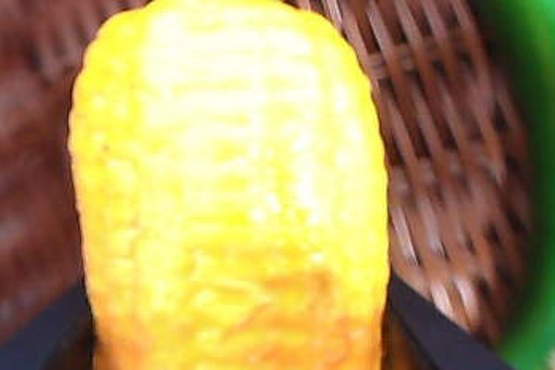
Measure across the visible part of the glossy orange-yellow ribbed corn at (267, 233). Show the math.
Actual size: about 4.0 cm
Edges: (82, 233), (386, 233)
Size in pixels = 386 - 82 = 304 px
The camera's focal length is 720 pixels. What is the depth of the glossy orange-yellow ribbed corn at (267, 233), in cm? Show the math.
Depth = focal length * actual size / size in pixels = 720 * 4.0 / 304 = 9.5 cm
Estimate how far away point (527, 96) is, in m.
0.135
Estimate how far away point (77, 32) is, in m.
0.153
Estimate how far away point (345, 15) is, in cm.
15.1
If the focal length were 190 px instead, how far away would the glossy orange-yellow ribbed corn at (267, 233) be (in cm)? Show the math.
Depth = focal length * actual size / size in pixels = 190 * 4.0 / 304 = 2.5 cm
